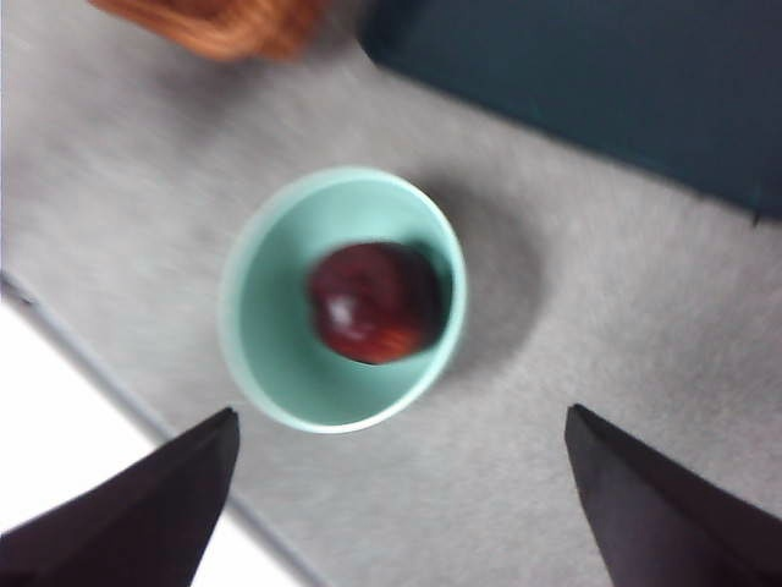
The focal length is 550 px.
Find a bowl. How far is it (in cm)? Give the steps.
Position in the image: (313, 390)
Endpoints: (342, 168), (342, 432)
Apparent size = 432 − 168 = 264 px
Real size ≈ 12.3 cm
Depth = focal length × real size ÷ apparent size = 550 × 12.3 ÷ 264 = 25.6 cm
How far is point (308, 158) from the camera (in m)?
0.34
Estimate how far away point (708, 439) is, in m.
0.23
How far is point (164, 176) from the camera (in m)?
0.38
